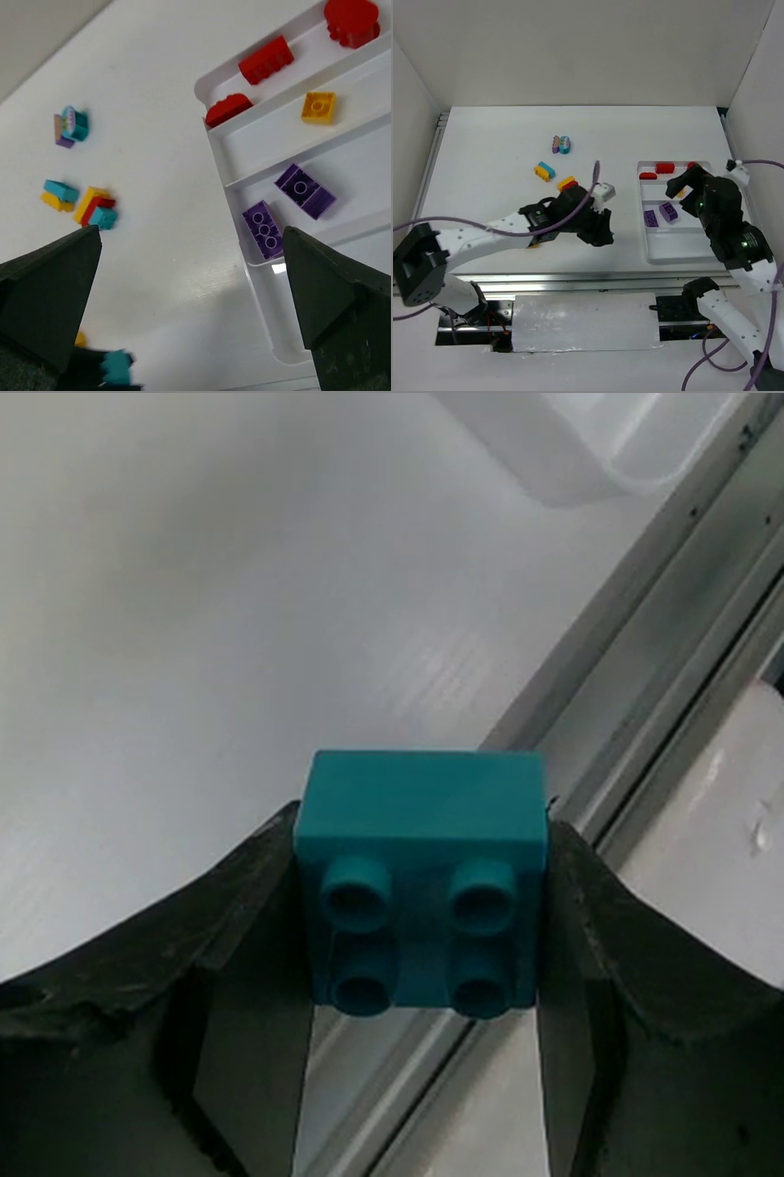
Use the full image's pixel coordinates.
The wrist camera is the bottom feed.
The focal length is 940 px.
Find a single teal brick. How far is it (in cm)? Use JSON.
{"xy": [417, 875], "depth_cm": 12.3}
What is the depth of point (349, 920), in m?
0.122
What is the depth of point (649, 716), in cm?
33.1
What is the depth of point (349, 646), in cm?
26.6
